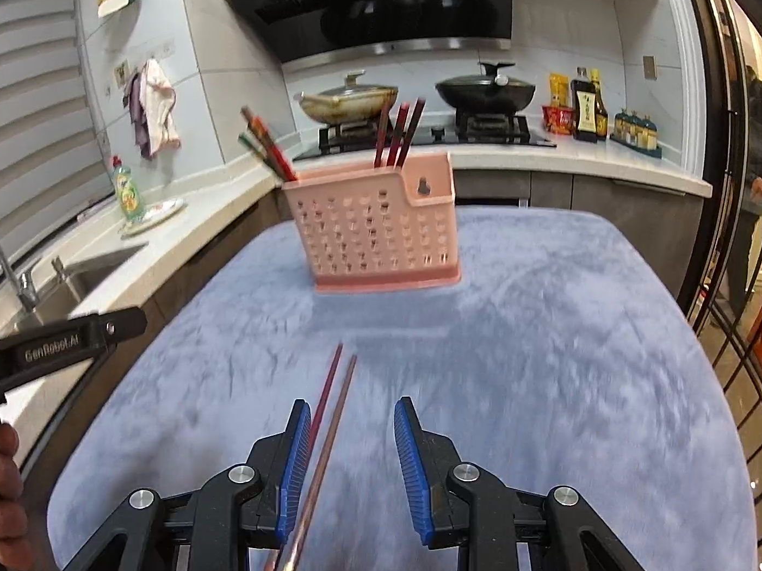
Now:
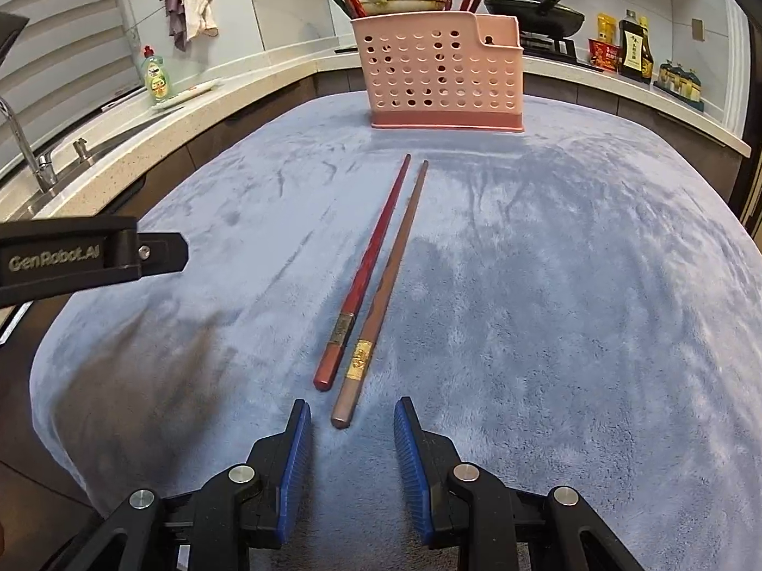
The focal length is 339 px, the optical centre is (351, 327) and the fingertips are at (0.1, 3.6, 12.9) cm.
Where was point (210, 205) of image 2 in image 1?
[175, 392]
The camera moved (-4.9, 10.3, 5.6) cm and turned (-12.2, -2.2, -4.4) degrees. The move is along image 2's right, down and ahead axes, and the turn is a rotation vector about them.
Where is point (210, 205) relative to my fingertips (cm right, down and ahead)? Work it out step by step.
Match in image 1: (175, 392)
Lens distortion: too large to triangulate
Depth ~ 29.0 cm
Right of the camera ~ -13.5 cm
Down from the camera ~ -11.7 cm
Offset = (right, down, depth) - fingertips = (-13.5, -11.7, 29.0) - (0.1, 3.6, 12.9) = (-13.6, -15.3, 16.1) cm
Between the fingers? no
